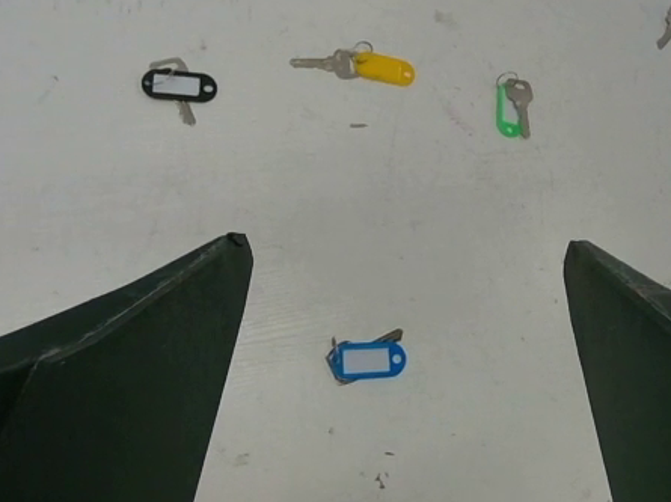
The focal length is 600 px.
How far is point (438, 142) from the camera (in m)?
0.451
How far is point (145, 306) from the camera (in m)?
0.098
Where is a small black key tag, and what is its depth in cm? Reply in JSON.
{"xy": [166, 85], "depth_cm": 40.0}
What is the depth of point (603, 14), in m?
0.553
